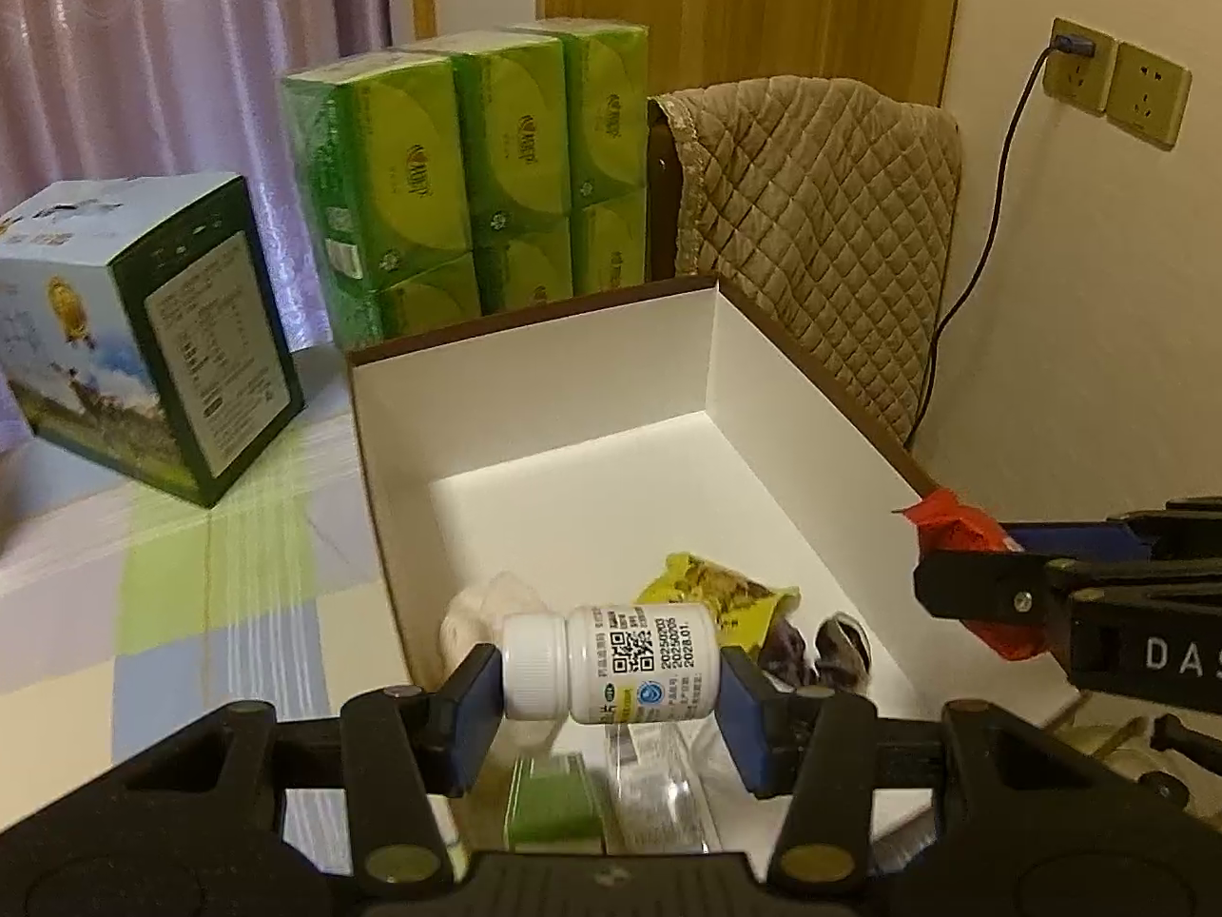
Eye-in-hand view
(1) how wide the white pill bottle @ (648, 660) is? Reply in plain English.
Solution: Maybe 25 millimetres.
(2) Range to the white pill bottle @ (648, 660)? Reply in plain English.
Solution: Approximately 144 millimetres.
(3) Tell me the actual length of the white pill bottle @ (648, 660). Reply in plain English.
Solution: I'd say 45 millimetres.
(4) If I'm looking through this camera, how far away is the box @ (606, 50)? Reply in plain English.
Solution: It's about 421 millimetres away.
